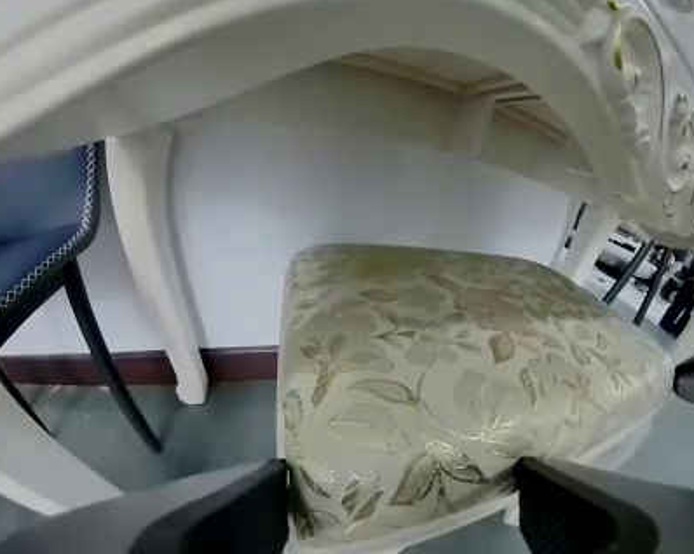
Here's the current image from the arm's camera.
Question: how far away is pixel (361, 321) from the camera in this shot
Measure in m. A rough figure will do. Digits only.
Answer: 0.13

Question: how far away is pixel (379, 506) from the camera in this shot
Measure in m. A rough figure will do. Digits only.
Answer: 0.07

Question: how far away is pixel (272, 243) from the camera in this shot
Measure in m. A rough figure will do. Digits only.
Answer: 0.49

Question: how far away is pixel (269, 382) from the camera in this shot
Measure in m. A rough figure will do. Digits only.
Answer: 0.59

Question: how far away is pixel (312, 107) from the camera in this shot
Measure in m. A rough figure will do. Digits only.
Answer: 0.40

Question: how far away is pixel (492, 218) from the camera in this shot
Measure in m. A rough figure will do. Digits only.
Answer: 0.52

